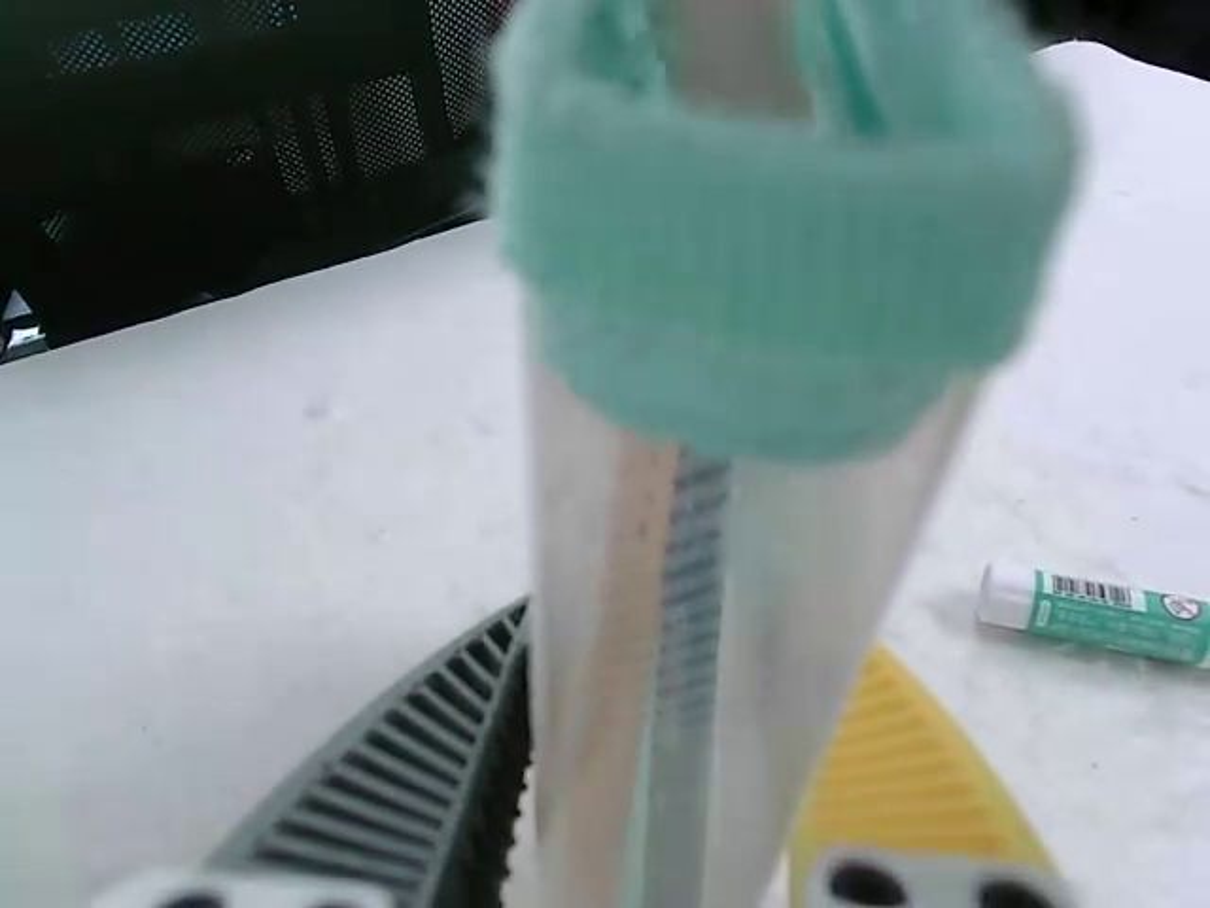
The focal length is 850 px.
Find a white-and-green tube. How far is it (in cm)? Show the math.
Position in the image: (1093, 617)
Edges: (1091, 645), (1102, 582)
Size in pixels = √((1102 - 1091)² + (645 - 582)²) = 64 px
Physical size ≈ 2.0 cm
Distance from the camera = focal length · physical size / size in pixels = 850 · 2.0 / 64 = 26.6 cm
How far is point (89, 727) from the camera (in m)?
0.281
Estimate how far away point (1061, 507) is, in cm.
31.9
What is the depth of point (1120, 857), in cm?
22.6
